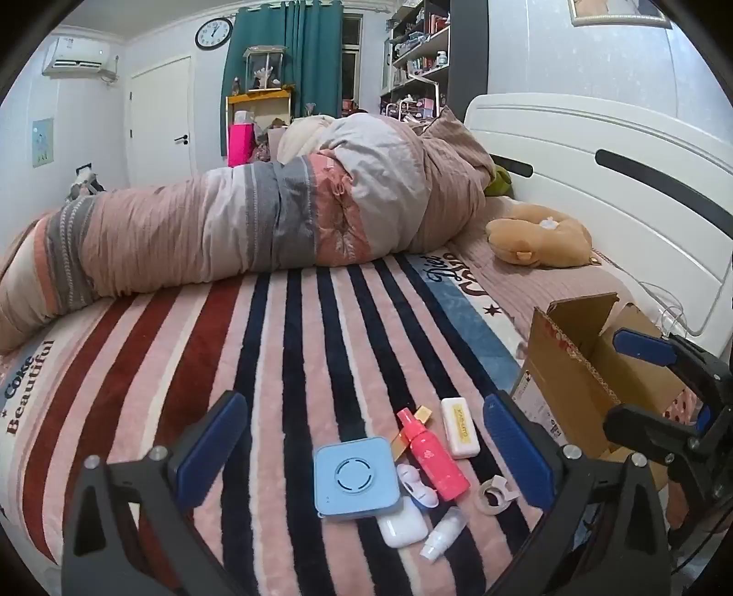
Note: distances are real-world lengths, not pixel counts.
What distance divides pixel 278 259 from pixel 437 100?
157.9 centimetres

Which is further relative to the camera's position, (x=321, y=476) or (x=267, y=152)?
(x=267, y=152)

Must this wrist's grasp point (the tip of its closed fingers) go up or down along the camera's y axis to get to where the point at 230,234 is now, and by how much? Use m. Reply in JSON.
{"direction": "up", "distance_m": 0.188}

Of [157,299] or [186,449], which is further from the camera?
[157,299]

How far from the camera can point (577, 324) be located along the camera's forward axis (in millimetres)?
264

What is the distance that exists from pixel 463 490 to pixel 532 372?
14.6 centimetres

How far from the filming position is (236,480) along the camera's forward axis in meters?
0.240

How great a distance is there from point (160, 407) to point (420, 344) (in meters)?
0.412

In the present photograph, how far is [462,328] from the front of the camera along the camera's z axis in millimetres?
484

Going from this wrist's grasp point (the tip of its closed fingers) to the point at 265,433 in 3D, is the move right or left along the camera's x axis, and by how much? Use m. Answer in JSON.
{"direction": "left", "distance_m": 0.119}

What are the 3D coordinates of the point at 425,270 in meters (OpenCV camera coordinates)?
(0.147, -0.098, 0.672)

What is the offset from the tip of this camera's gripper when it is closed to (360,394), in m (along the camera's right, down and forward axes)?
(-0.007, 0.076, 0.229)

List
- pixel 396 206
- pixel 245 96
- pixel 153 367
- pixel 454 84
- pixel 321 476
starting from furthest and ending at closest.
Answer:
pixel 245 96 > pixel 454 84 > pixel 396 206 > pixel 153 367 > pixel 321 476

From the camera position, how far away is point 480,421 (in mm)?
324

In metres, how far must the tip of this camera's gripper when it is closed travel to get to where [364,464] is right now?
0.159

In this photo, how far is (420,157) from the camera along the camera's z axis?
539 millimetres

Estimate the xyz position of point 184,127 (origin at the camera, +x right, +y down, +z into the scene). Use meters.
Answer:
(-1.884, -1.903, 1.996)

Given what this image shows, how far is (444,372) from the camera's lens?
1.302 feet

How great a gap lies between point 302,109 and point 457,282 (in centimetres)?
256.4

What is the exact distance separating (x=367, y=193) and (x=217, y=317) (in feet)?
1.265

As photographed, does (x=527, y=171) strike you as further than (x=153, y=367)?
Yes

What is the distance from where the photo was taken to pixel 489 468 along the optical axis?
0.265 meters

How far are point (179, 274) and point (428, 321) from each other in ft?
1.715

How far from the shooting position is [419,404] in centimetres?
34.9

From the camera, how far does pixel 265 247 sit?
552 mm

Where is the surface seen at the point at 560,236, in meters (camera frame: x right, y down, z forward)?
(0.452, -0.171, 0.521)

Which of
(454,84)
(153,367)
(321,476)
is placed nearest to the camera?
(321,476)
